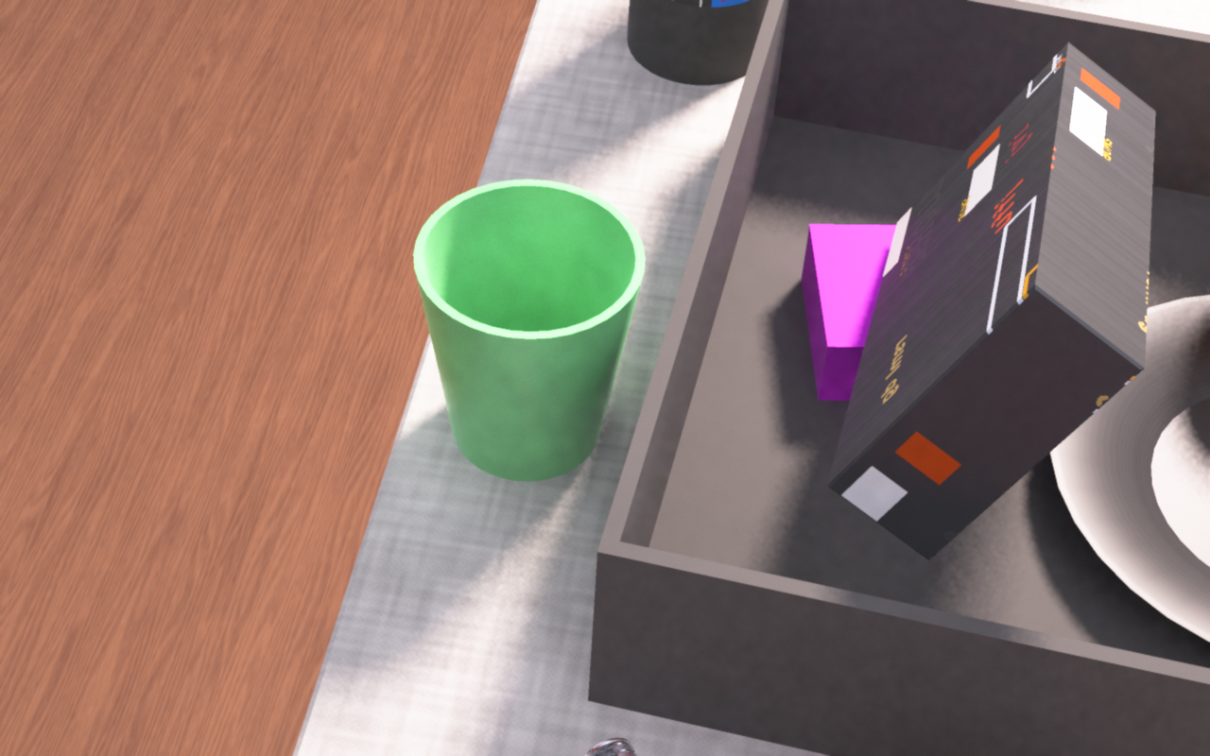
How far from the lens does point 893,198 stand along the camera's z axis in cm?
78.7

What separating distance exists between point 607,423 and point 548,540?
0.056 meters

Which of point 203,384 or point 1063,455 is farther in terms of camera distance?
point 203,384

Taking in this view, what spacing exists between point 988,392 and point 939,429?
0.062 feet

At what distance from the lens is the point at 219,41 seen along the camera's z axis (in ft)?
7.457

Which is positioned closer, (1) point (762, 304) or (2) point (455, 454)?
(2) point (455, 454)

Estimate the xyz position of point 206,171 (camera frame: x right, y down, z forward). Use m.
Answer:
(-0.422, -0.219, 2.120)

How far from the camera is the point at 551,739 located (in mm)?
613

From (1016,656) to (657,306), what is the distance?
23.4 cm

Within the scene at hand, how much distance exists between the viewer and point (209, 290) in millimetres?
1998

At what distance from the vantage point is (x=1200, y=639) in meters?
0.646

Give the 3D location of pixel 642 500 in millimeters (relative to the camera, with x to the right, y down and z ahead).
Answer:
(11, 37, 611)

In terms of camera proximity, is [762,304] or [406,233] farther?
[406,233]

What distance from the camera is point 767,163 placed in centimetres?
79.8

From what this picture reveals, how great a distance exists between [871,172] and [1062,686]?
0.951 ft

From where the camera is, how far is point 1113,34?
75.3 cm

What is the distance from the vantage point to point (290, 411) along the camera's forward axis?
6.207 ft
